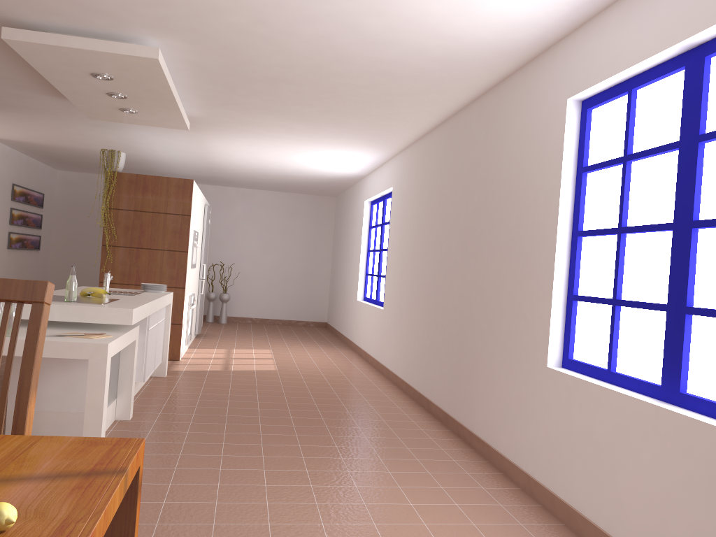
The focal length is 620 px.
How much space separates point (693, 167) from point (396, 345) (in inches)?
171

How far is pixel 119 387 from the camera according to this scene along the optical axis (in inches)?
167

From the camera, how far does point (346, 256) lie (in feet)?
33.3

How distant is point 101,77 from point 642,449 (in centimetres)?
405

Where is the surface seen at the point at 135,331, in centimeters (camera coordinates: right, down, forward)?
(-151, 43, 419)

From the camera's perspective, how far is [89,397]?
3.35 meters

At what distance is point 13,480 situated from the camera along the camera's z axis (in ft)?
3.54

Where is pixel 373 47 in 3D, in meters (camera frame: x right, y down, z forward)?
(0.10, -1.34, 3.76)

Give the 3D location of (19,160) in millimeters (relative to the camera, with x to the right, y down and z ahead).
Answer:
(-4995, -1593, 9142)

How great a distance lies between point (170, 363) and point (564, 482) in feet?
15.3

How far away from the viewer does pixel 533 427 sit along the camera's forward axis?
134 inches

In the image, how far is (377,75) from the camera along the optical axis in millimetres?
4279

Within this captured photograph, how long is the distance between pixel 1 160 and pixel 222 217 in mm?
3842

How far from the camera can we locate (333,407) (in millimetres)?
5096

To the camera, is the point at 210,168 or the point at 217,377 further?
the point at 210,168

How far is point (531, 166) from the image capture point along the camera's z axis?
3666mm

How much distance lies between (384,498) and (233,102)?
3.59 meters

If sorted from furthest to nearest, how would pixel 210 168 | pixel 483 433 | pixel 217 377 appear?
pixel 210 168, pixel 217 377, pixel 483 433

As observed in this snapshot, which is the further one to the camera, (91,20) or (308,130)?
(308,130)

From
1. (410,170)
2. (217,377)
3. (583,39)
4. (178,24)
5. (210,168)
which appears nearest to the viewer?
(583,39)

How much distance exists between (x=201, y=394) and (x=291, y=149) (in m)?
3.25

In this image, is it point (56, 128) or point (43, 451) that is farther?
point (56, 128)

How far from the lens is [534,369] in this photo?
11.3ft
